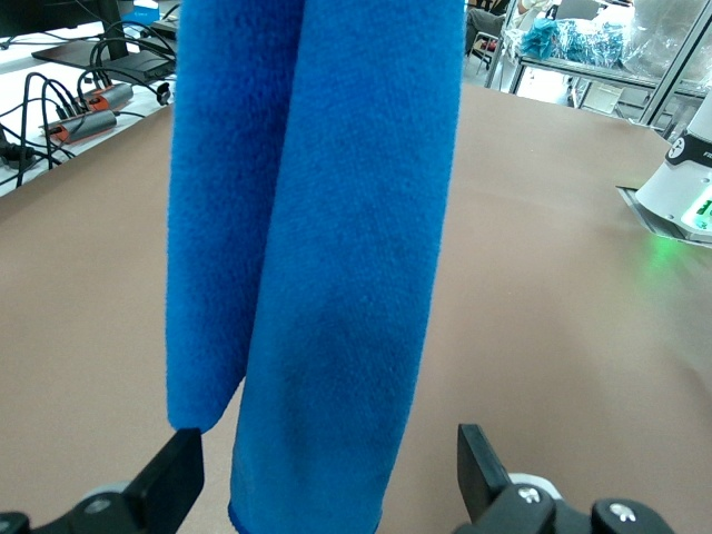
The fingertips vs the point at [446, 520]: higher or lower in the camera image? higher
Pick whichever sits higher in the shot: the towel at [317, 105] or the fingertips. the towel at [317, 105]
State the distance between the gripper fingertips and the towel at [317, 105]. 118 mm
